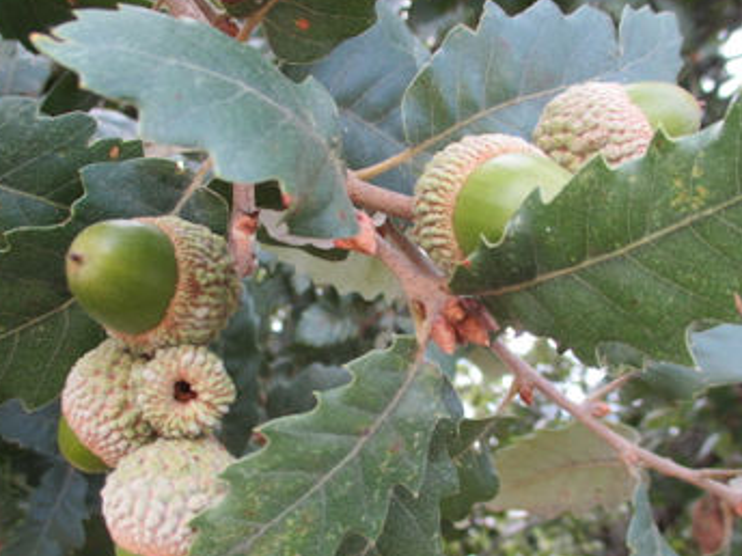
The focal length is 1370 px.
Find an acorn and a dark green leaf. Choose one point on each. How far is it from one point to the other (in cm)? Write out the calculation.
Acorn: at (154, 281), depth ~ 20.2 cm
Dark green leaf: at (216, 106), depth ~ 18.2 cm
Offset in the image plane ~ 2.6 cm
Depth offset = 20.2 - 18.2 = 2.0 cm
Straight-line distance = sqrt(offset in the image plane**2 + depth offset**2) = sqrt(2.6**2 + 2.0**2) = 3.3 cm
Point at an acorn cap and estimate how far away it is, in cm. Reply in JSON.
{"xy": [447, 190], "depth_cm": 20.7}
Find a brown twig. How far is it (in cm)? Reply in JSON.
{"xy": [244, 229], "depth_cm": 21.1}
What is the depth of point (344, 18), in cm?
22.5
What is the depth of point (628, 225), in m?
0.18
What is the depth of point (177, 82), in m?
0.18
